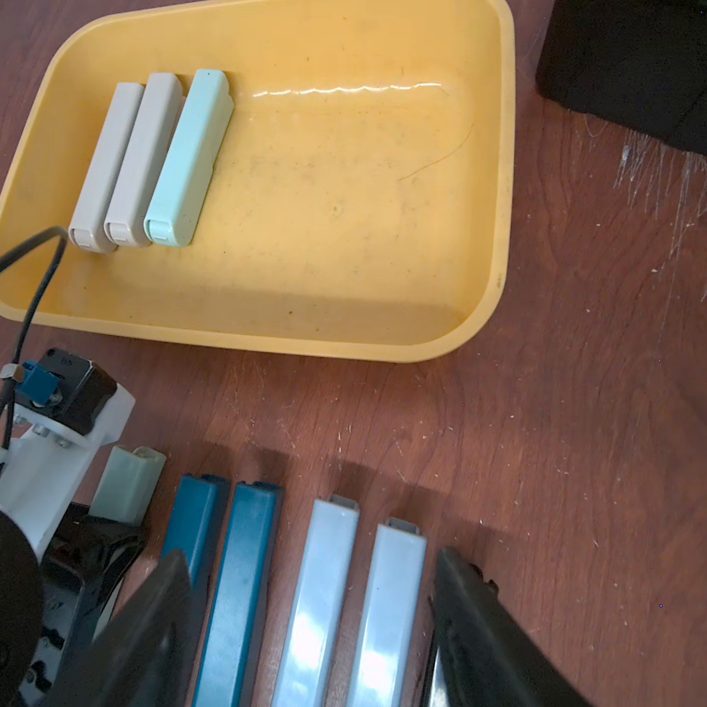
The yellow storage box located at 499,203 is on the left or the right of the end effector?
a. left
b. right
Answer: b. right
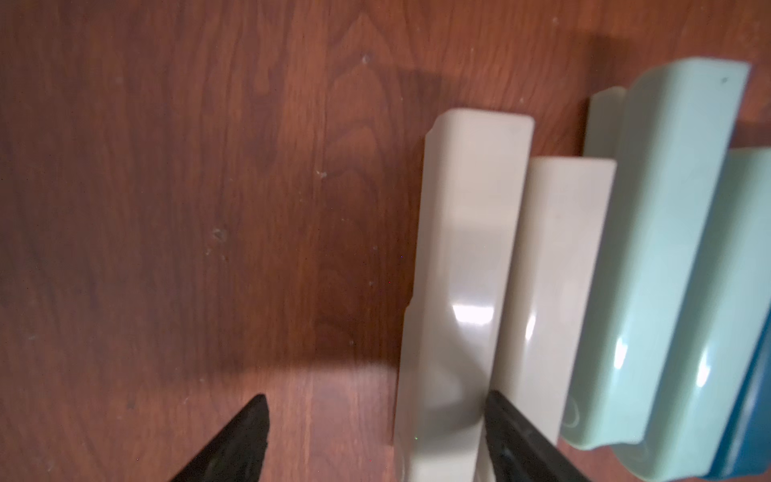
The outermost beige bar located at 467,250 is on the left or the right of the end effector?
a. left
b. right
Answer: b. right
